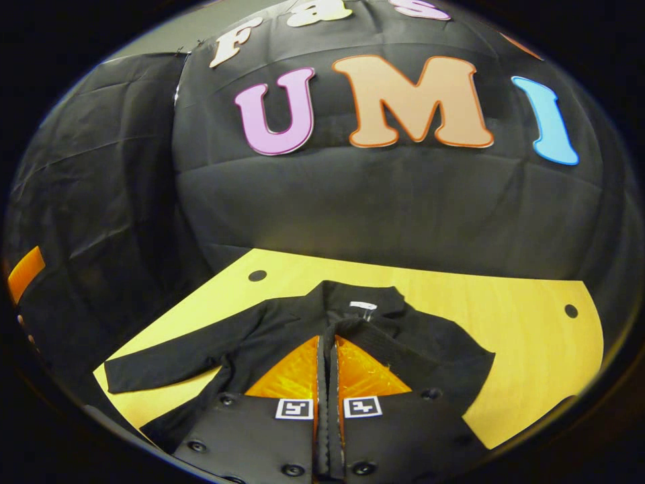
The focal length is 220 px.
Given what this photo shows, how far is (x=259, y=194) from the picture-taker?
67.4 cm

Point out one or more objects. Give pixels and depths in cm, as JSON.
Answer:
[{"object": "garment", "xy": [272, 329], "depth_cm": 36.9}]

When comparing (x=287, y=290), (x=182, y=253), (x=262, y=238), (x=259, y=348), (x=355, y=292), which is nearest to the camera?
(x=259, y=348)

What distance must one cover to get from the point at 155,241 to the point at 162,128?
1.919 ft

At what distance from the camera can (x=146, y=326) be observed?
27.61 inches

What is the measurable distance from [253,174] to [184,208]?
46.5 cm

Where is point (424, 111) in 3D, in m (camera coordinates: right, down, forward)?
(0.225, -0.337, 0.377)

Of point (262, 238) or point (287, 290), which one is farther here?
point (262, 238)

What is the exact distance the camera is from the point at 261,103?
52.5 centimetres

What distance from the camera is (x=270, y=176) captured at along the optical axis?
0.629m

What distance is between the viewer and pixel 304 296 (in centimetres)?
45.4

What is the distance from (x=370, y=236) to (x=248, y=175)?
0.433 metres

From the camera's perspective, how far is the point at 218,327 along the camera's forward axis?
0.374m

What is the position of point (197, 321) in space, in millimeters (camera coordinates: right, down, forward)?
(-276, 191, 402)

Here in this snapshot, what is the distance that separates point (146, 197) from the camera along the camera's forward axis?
687 millimetres

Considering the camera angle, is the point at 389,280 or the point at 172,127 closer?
the point at 389,280

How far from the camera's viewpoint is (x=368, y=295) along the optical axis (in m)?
0.428

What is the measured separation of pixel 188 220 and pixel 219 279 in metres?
0.498
